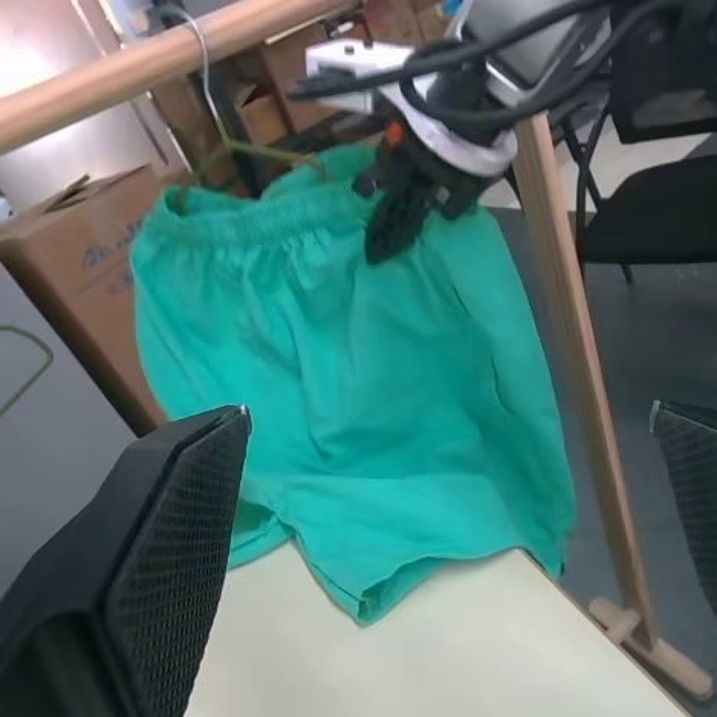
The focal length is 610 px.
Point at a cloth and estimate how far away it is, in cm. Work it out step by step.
Position in the image: (393, 381)
Opposite edges: (295, 172), (403, 596)
Apparent size = √((403 - 295)² + (596 - 172)²) = 438 px
Real size ≈ 27.1 cm
Depth = focal length · real size / apparent size = 610 · 27.1 / 438 = 37.7 cm
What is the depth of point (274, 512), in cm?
40.8
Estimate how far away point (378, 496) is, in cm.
39.4
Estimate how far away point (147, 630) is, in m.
0.065
